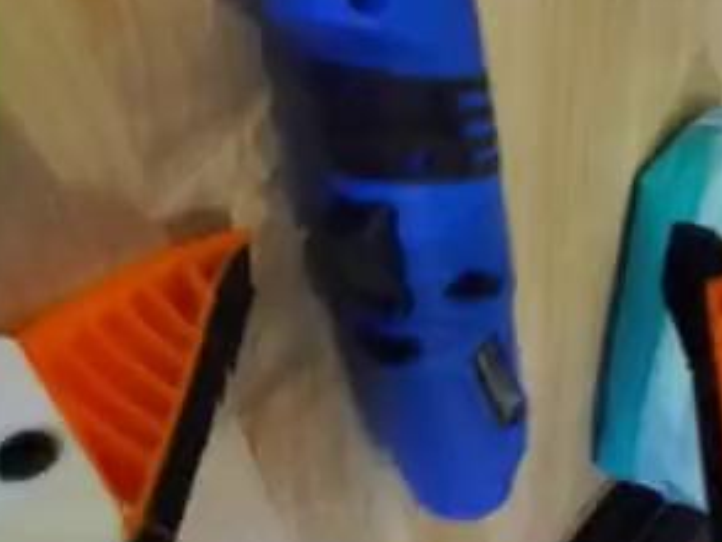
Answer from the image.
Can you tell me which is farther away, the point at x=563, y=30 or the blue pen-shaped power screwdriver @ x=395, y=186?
point at x=563, y=30

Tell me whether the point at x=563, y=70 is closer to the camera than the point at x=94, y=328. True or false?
false

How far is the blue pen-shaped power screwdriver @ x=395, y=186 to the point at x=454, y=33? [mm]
34

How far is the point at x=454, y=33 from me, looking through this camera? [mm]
167

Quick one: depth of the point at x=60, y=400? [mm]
168

